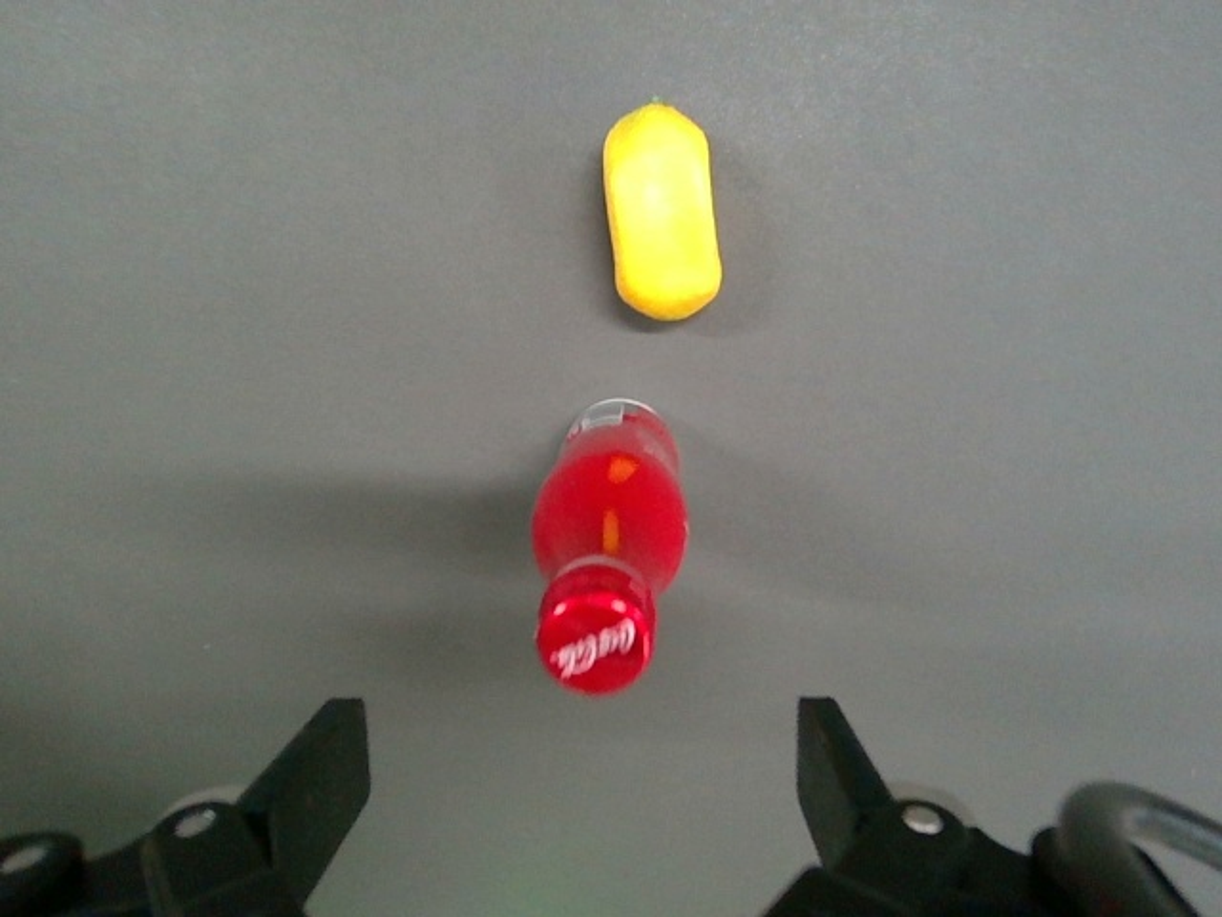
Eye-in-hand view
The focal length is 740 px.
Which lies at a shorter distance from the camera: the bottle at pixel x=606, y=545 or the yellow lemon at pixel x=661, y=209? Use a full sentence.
Of the two, the bottle at pixel x=606, y=545 and the yellow lemon at pixel x=661, y=209, the one nearest the camera is the bottle.
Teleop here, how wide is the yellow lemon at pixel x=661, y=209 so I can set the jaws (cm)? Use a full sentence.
The span of the yellow lemon at pixel x=661, y=209 from edge to edge is 4.2 centimetres.
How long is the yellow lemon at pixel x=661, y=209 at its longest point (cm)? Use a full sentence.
End to end, the yellow lemon at pixel x=661, y=209 spans about 8.2 centimetres.
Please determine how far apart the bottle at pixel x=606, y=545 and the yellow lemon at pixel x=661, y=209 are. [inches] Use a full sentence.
The yellow lemon at pixel x=661, y=209 lies at a distance from the bottle at pixel x=606, y=545 of about 5.5 inches.
